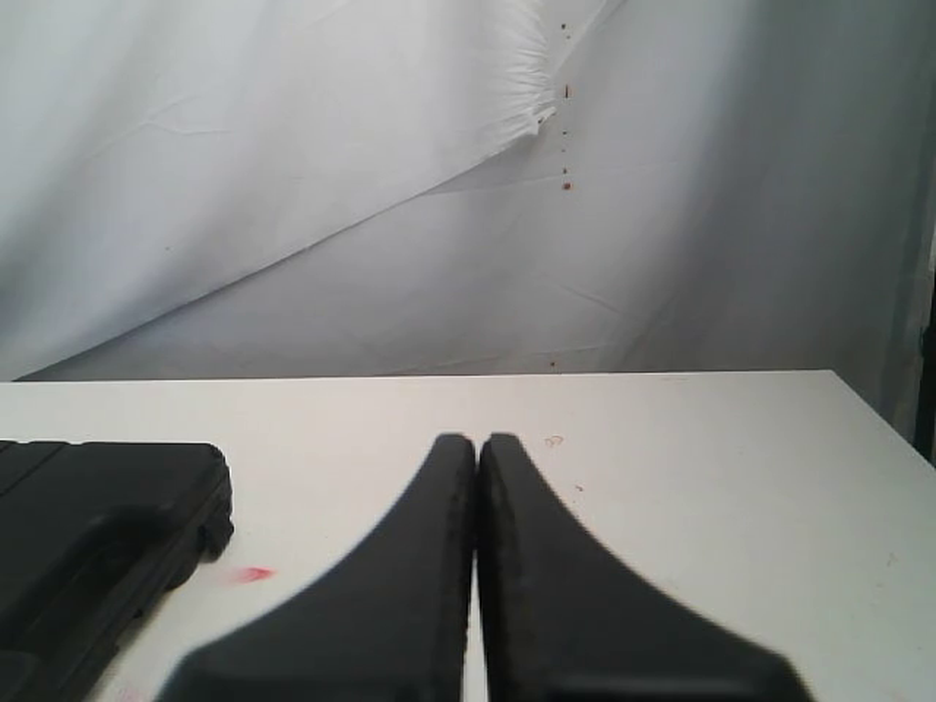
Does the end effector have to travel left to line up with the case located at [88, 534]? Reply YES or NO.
YES.
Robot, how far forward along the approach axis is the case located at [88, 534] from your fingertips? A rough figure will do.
Roughly 24 cm.
